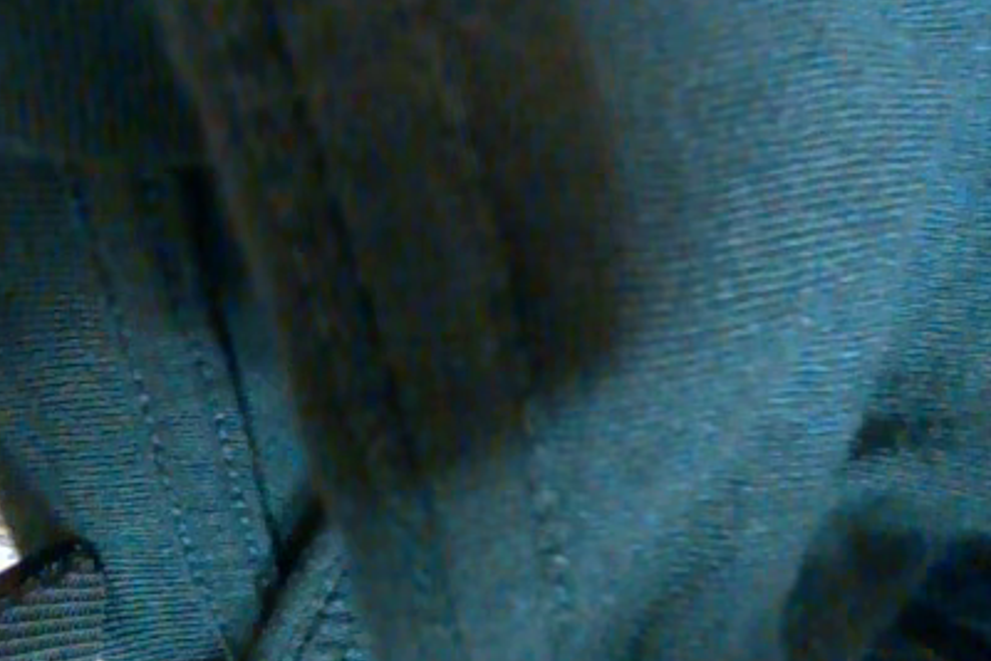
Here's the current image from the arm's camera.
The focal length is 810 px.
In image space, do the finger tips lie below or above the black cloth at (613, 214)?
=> below
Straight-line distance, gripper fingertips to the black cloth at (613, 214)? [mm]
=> 54
